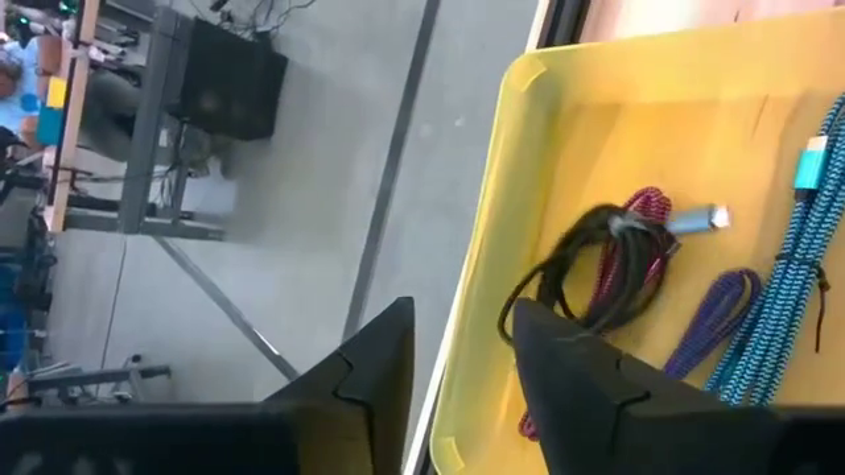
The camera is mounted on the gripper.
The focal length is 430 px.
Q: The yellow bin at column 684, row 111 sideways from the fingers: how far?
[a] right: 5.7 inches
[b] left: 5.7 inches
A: [a] right: 5.7 inches
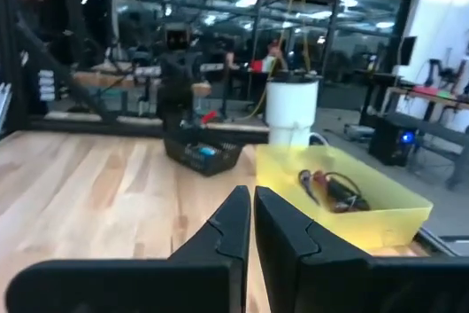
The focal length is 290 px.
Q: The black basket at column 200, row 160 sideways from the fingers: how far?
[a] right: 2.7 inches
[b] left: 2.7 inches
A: [b] left: 2.7 inches
